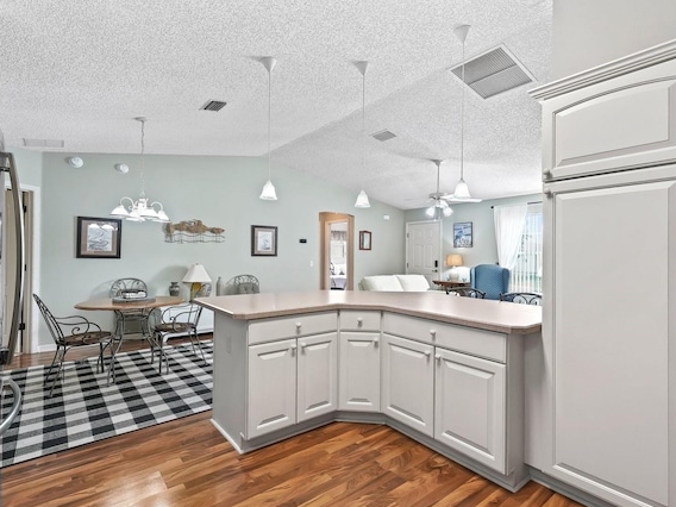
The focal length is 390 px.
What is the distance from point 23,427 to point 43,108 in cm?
241

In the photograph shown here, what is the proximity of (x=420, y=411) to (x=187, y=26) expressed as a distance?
2.66m

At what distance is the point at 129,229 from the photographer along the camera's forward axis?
553cm

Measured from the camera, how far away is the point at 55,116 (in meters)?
3.36

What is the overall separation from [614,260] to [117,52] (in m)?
2.95

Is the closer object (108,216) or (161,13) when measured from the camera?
(161,13)

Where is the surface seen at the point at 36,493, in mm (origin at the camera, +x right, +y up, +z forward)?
(-1550, -1232, 2060)

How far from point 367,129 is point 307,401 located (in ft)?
12.1

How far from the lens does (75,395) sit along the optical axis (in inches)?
133

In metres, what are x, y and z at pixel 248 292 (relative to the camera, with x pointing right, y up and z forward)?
(-1.47, -0.63, 6.42)

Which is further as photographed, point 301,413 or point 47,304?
point 47,304

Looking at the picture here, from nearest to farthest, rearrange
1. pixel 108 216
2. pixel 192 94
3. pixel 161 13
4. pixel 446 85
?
1. pixel 161 13
2. pixel 192 94
3. pixel 446 85
4. pixel 108 216

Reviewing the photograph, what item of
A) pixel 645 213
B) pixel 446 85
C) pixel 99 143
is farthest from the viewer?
pixel 99 143

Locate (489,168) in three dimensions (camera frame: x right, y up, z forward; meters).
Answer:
(2.32, 1.30, 5.84)

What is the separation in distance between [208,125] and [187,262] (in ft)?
8.53

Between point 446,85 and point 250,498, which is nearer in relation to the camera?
point 250,498

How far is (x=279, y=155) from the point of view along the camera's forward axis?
6.64 m

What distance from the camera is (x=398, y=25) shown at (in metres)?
2.36

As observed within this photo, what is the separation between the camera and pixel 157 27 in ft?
6.98

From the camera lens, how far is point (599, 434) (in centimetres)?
182

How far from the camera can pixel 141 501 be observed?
6.54 ft

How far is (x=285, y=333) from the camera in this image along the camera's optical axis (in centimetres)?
254

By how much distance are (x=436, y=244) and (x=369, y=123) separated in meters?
4.34
